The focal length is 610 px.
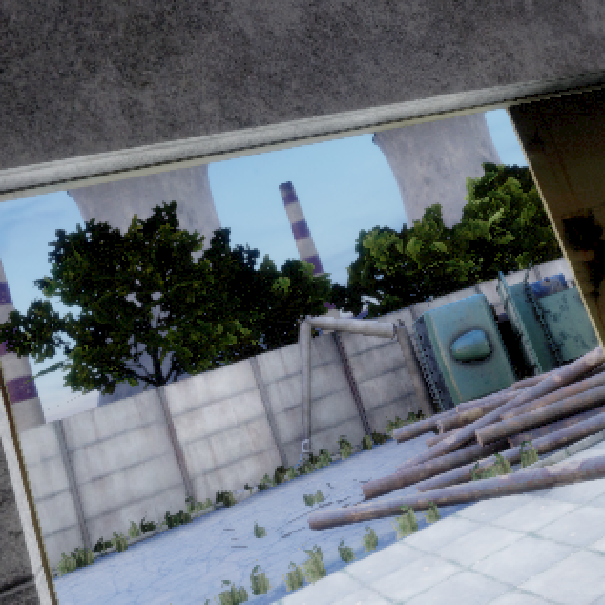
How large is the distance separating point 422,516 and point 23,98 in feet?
31.7

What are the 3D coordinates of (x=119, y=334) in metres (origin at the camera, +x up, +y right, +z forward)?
(-1.14, -6.90, 23.77)

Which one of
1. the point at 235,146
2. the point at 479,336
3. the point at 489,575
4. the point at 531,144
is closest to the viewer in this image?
the point at 235,146

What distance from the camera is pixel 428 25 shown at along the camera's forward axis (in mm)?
2967

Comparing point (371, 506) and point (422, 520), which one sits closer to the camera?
point (422, 520)

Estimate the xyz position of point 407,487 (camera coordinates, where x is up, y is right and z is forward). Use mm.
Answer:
(-3710, 2164, 12655)

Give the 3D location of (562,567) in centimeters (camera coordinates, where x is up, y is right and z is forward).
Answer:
(-289, 287, 684)

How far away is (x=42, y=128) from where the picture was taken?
235cm

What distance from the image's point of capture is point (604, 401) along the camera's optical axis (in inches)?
481

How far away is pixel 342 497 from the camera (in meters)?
13.7

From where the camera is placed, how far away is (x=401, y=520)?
9759mm

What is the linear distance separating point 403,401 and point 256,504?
655cm

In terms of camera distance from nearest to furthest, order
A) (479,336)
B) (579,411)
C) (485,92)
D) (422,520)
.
1. (485,92)
2. (422,520)
3. (579,411)
4. (479,336)

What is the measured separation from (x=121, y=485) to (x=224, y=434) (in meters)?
3.15

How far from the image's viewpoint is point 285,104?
2658mm

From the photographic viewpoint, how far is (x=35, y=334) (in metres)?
21.3

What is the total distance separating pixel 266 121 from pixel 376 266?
22.4 meters

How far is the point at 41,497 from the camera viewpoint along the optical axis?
1731 centimetres

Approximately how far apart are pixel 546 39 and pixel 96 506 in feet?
57.6

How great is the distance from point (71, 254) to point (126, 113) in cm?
2096

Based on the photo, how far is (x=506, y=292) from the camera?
54.5 ft

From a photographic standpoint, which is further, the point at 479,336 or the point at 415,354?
the point at 415,354

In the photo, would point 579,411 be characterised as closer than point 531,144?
No
